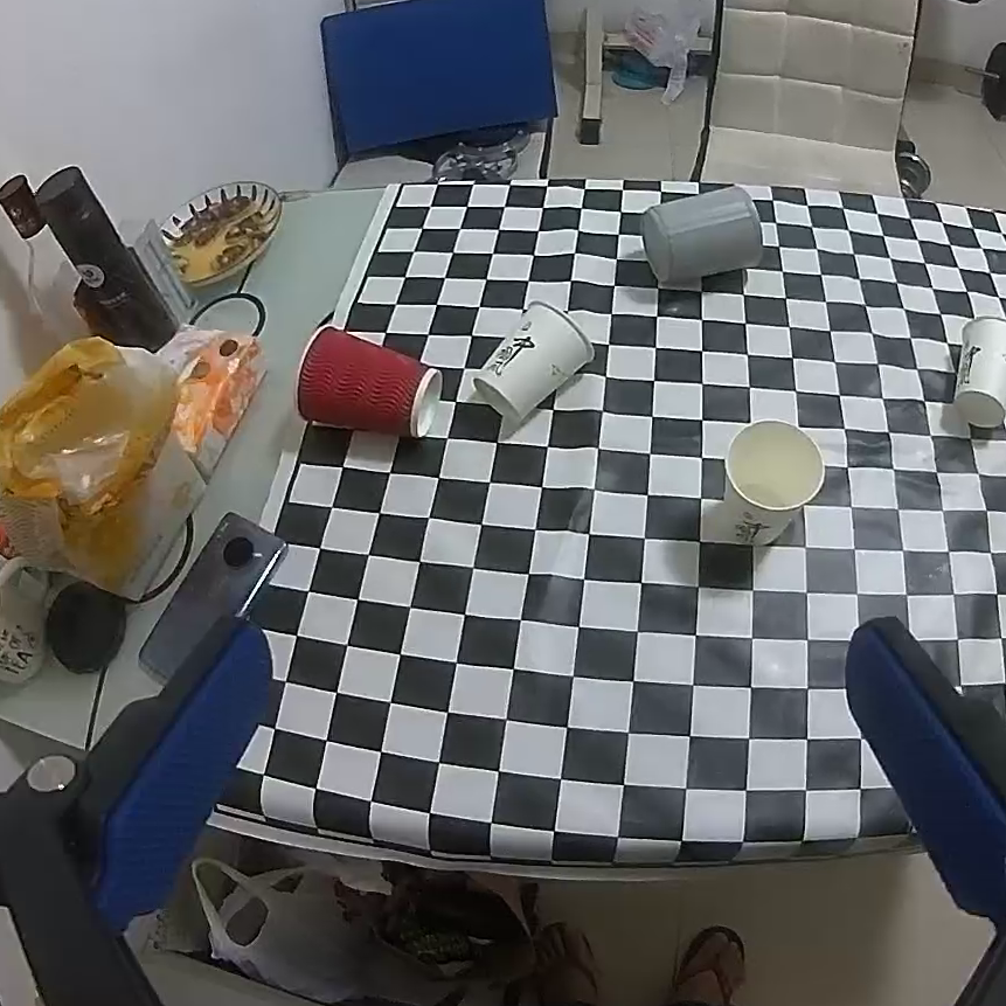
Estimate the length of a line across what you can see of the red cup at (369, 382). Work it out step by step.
Real span ≈ 7.8 cm
Endpoints: (355, 429), (381, 345)
Apparent span = sqrt((381 - 355)^2 + (429 - 345)^2) = 88 px
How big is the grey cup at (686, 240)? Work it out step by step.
Real span ≈ 12.5 cm
Endpoints: (645, 250), (761, 223)
Apparent span = sqrt((761 - 645)^2 + (250 - 223)^2) = 119 px
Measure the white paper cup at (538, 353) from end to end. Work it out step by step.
Real span ≈ 10.7 cm
Endpoints: (488, 404), (573, 320)
Apparent span = sqrt((573 - 488)^2 + (404 - 320)^2) = 120 px
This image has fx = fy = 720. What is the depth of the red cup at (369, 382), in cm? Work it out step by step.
Depth = focal length * real span / apparent span = 720 * 7.8 / 88 = 63.8 cm
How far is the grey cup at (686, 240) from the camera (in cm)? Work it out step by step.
Depth = focal length * real span / apparent span = 720 * 12.5 / 119 = 75.6 cm
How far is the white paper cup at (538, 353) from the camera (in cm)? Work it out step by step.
Depth = focal length * real span / apparent span = 720 * 10.7 / 120 = 64.2 cm
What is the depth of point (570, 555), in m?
0.590
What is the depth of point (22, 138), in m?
0.564
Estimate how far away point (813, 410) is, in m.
0.659
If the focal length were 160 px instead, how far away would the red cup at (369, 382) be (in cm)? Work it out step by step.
Depth = focal length * real span / apparent span = 160 * 7.8 / 88 = 14.2 cm
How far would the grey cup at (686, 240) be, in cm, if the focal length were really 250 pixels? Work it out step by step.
Depth = focal length * real span / apparent span = 250 * 12.5 / 119 = 26.3 cm
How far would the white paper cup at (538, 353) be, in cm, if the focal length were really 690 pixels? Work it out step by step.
Depth = focal length * real span / apparent span = 690 * 10.7 / 120 = 61.5 cm
